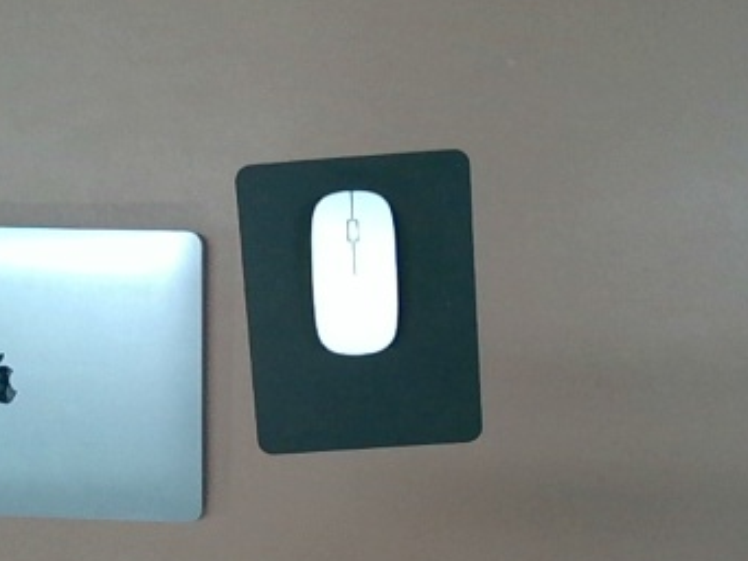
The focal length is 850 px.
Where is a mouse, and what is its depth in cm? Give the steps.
Location: (352, 226)
Opposite edges: (355, 191), (355, 356)
Size in pixels = 356 - 191 = 165 px
Physical size: about 11.3 cm
Depth = focal length * physical size / size in pixels = 850 * 11.3 / 165 = 58.2 cm
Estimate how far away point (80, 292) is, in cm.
60.3
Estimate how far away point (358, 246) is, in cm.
58.1
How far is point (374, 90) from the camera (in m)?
0.588
